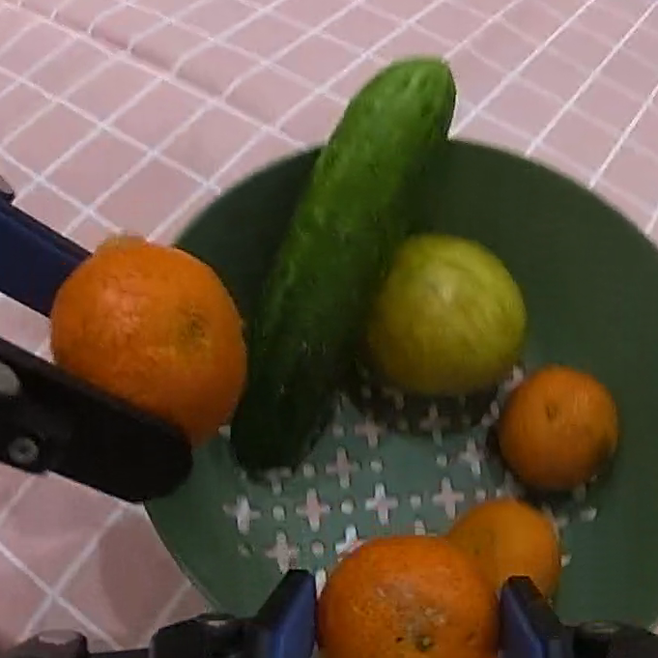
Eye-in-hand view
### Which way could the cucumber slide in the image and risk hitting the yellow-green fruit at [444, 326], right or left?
right

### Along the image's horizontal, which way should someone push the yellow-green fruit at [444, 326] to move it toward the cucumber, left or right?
left

